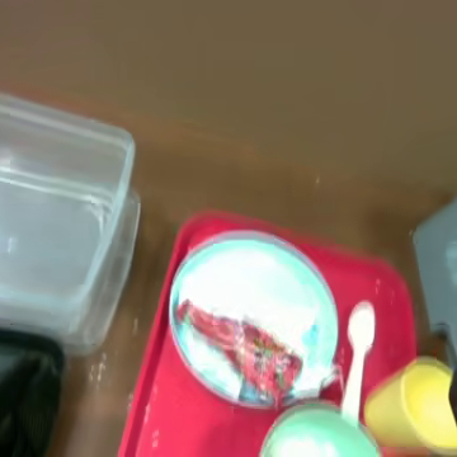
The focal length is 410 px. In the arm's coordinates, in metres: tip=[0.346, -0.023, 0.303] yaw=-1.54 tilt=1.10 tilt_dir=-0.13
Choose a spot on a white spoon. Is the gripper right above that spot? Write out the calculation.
White spoon: at (362, 316)
Going straight down, the gripper lands: below the image
Offset right in the image ≈ 0.227 m
Offset up in the image ≈ 0.171 m
Image right, in the arm's axes = (cos(yaw), sin(yaw)) = (cos(-1.54), sin(-1.54)) = (0.031, -1.000)
Image up, in the arm's axes = (-sin(yaw), cos(yaw)) = (1.000, 0.031)
Move = offset right · image right + offset up · image up = 0.227 · (0.031, -1.000) + 0.171 · (1.000, 0.031) = (0.178, -0.222) m
Goal = tip + move = (0.346, -0.023) + (0.178, -0.222) = (0.524, -0.245) m
Length of the move = √(0.178² + (-0.222)²) = 0.285 m
Lined up (within 0.02 m)? 0.285 ≥ 0.02, so no
